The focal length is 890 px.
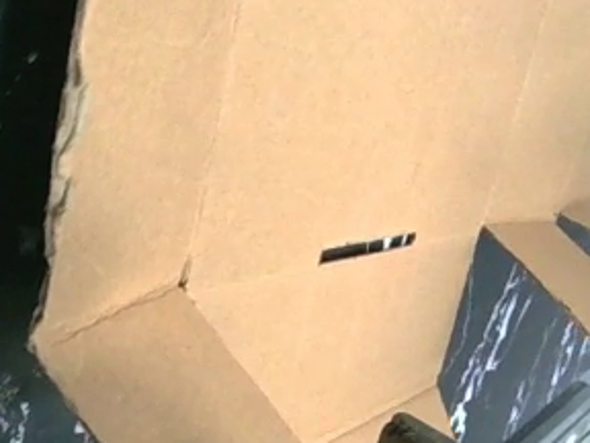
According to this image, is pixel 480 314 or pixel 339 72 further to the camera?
pixel 480 314

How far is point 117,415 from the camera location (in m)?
0.151

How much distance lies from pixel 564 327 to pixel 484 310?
15.8cm

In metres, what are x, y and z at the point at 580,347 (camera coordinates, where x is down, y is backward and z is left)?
(0.082, -0.590, -0.178)

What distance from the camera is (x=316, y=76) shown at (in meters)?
0.222

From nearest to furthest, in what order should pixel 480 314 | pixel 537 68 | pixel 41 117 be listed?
1. pixel 41 117
2. pixel 537 68
3. pixel 480 314

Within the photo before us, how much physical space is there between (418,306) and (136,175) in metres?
0.181

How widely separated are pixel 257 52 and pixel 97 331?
0.073m

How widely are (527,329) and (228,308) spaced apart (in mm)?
283

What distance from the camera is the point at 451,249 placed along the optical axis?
0.332 metres

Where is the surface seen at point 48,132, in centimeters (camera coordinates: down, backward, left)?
(-1.6, -15.5, 4.4)

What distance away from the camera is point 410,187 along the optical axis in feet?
0.939

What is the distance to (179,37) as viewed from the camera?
16.5 centimetres

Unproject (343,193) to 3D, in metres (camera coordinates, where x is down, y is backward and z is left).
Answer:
(-0.007, -0.251, -0.012)

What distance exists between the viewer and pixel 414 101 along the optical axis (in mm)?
272

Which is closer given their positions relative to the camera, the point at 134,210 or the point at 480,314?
the point at 134,210

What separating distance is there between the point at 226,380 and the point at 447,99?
0.464 feet

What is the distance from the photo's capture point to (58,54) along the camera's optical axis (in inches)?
5.98

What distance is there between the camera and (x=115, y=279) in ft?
0.548

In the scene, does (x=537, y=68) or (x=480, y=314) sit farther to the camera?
(x=480, y=314)

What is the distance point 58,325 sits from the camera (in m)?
0.150

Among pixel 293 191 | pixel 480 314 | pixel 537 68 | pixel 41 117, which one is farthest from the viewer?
pixel 480 314

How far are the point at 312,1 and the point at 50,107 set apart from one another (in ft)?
0.260
